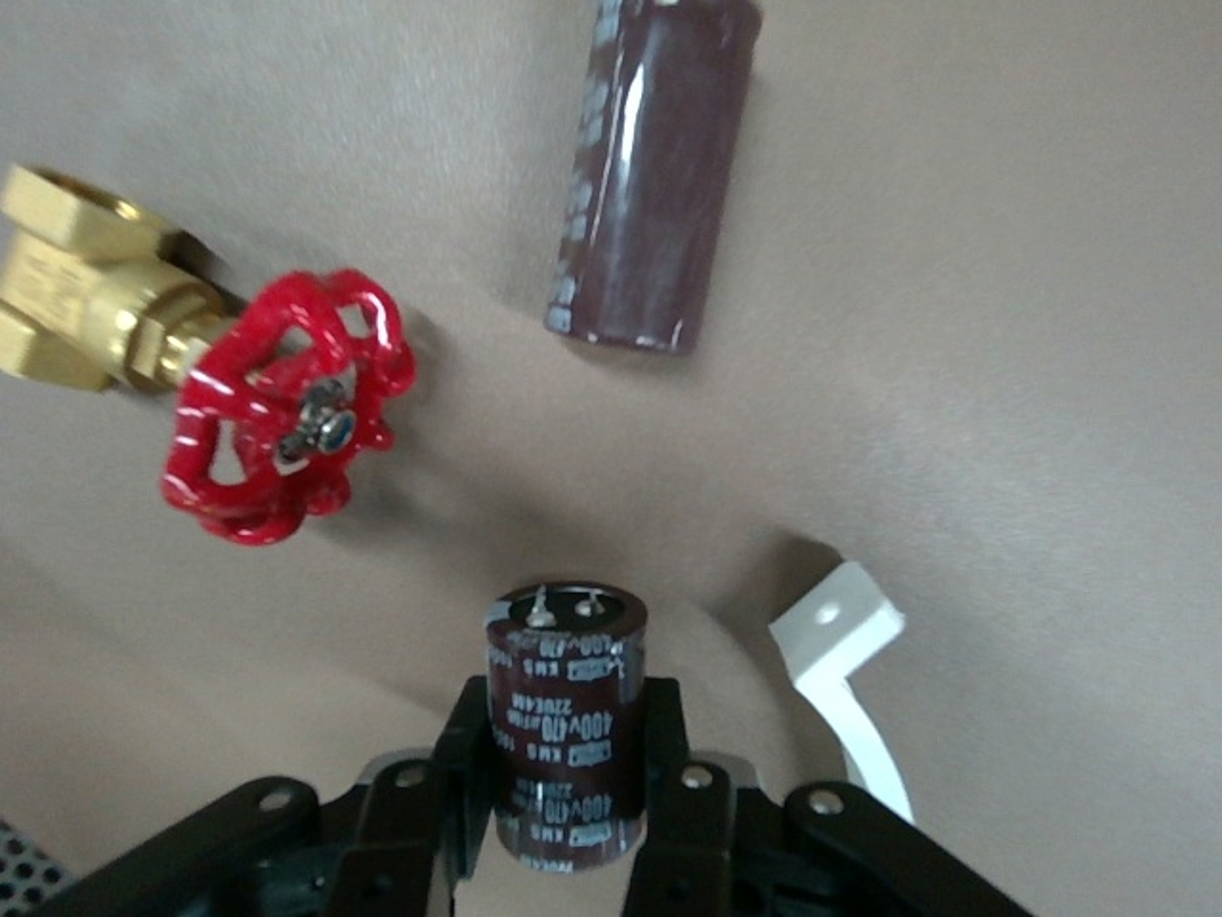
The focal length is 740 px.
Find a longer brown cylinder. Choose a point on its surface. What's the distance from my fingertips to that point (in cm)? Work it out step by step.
Where the fingertips would meet: pixel (570, 746), depth ≈ 16.4 cm
Longer brown cylinder: pixel (650, 172), depth ≈ 12.5 cm
Ahead = object depth - fingertip depth = 12.5 - 16.4 = -3.9 cm
Right of the fingertips ≈ 1.6 cm
Down from the fingertips ≈ -11.2 cm
Straight-line distance = sqrt(ahead^2 + right^2 + down^2) = sqrt((-3.9)^2 + 1.6^2 + (-11.2)^2) = 12.0 cm
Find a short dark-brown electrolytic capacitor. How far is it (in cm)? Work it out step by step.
Pixel: (568, 717)
Edges: (566, 581), (566, 872)
Size in pixels = 872 - 581 = 291 px
Physical size ≈ 5.5 cm
Distance from the camera = focal length * physical size / size in pixels = 740 * 5.5 / 291 = 14.0 cm
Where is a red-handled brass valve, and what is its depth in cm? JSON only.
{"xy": [287, 411], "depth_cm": 11.3}
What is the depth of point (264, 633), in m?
0.165
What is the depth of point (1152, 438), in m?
0.168
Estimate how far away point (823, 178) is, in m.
0.151
